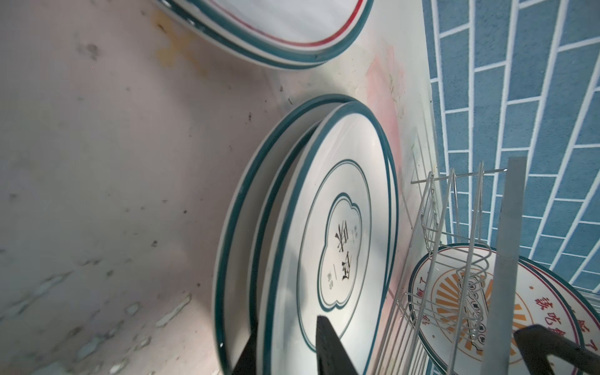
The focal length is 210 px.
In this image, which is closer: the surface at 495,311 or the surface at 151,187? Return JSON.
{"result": "surface at 151,187"}
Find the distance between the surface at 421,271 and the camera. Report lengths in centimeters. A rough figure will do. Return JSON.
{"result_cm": 32}
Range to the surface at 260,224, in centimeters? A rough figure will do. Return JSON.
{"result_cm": 9}
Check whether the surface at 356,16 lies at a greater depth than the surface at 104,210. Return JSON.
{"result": true}
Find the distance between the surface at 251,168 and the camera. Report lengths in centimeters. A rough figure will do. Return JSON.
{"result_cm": 8}
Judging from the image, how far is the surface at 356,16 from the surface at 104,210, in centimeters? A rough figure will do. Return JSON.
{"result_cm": 16}
